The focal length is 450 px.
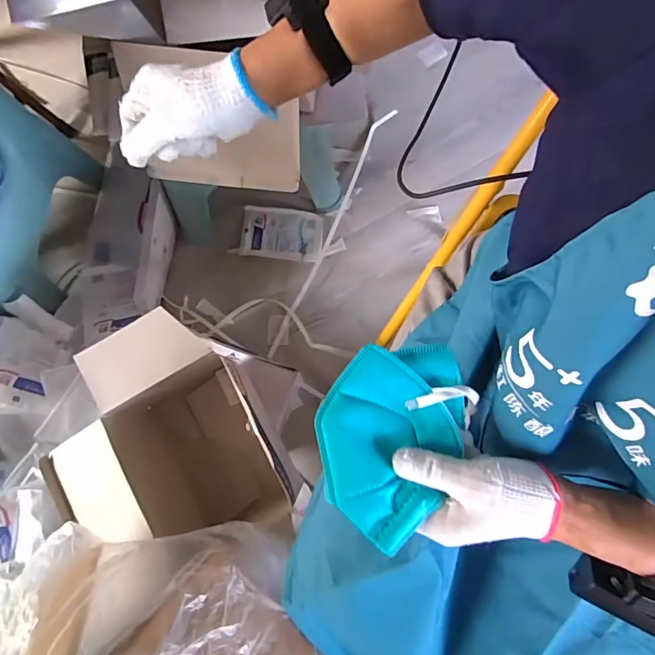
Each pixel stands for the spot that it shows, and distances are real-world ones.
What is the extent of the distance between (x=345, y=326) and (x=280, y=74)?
2.301 feet

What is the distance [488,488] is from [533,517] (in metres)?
0.04

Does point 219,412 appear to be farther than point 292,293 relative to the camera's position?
No

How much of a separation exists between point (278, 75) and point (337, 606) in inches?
19.60

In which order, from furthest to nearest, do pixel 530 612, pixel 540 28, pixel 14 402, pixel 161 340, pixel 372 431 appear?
pixel 14 402, pixel 161 340, pixel 530 612, pixel 372 431, pixel 540 28

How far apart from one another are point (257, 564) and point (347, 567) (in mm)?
161

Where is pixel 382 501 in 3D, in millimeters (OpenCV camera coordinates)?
(39, 122, 316)

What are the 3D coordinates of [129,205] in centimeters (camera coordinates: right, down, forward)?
(-44.9, -27.8, 102.4)

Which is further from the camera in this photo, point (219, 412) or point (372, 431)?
point (219, 412)

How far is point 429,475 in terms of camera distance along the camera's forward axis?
1.029 ft

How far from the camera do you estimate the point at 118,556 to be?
0.55m

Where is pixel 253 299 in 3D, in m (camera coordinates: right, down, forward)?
(-0.175, -0.066, 1.069)

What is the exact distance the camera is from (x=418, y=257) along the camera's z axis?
3.616 ft

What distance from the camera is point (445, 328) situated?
1.601 feet

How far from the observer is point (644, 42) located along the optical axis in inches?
7.76

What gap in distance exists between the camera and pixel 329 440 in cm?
32.6

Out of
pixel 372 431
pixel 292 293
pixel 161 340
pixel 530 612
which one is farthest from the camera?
pixel 292 293

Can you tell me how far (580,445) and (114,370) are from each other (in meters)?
0.60

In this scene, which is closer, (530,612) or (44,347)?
(530,612)

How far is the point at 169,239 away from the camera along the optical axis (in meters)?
0.97

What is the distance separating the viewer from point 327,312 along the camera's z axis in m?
1.06

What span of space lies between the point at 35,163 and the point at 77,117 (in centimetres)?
38.2

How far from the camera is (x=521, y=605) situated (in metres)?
0.46
